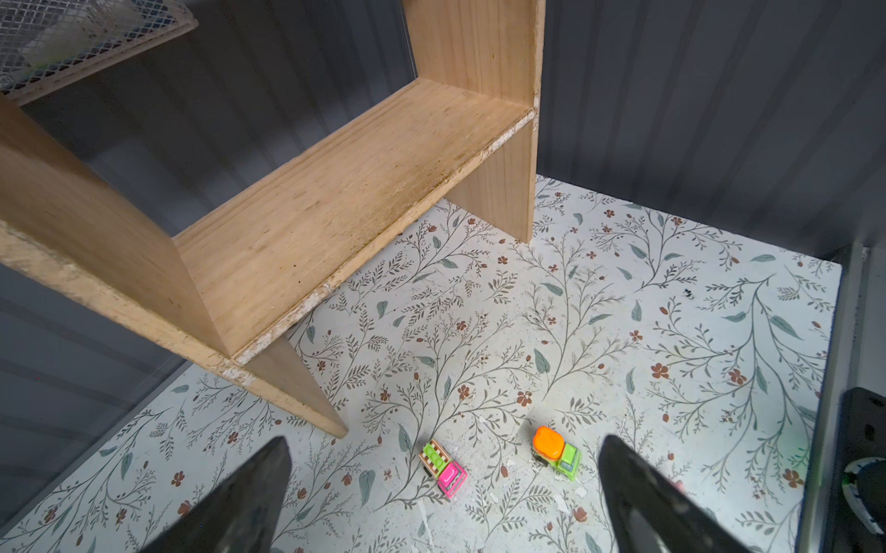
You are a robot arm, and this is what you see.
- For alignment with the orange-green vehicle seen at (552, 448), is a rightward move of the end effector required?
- yes
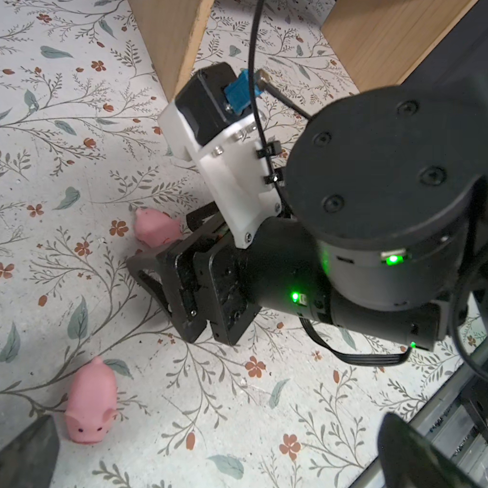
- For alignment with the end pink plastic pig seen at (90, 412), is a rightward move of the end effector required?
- no
